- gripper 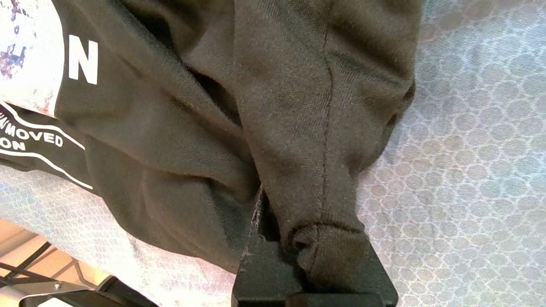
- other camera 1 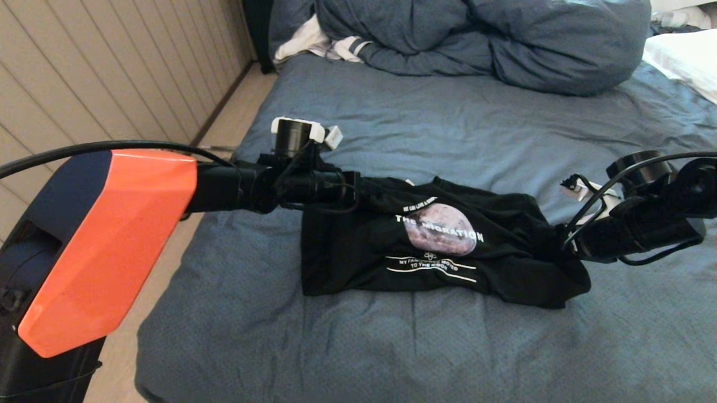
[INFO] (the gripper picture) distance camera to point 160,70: 11.5 centimeters
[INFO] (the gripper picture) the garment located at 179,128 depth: 12.5 centimeters
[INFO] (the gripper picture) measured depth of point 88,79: 13.8 centimeters
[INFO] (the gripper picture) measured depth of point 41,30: 13.8 centimeters
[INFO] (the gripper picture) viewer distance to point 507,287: 13.3 centimeters
